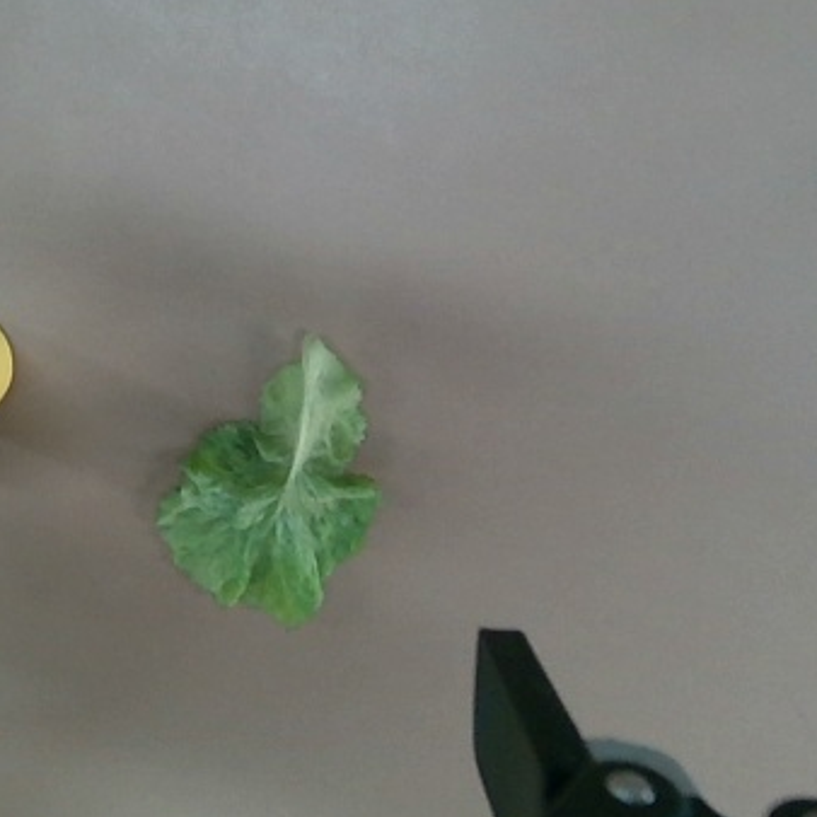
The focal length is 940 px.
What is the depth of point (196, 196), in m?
0.510
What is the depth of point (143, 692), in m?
0.576
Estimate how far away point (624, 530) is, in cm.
54.9
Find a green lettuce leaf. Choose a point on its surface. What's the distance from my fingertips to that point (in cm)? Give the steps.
Where the fingertips would meet: pixel (209, 649), depth ≈ 16.4 cm
Green lettuce leaf: pixel (262, 516), depth ≈ 52.9 cm
Forward = object depth - fingertip depth = 52.9 - 16.4 = 36.5 cm
Right of the fingertips ≈ 0.6 cm
Down from the fingertips ≈ 5.8 cm
Total distance = sqrt(forward^2 + right^2 + down^2) = sqrt(36.5^2 + 0.6^2 + 5.8^2) = 37.0 cm
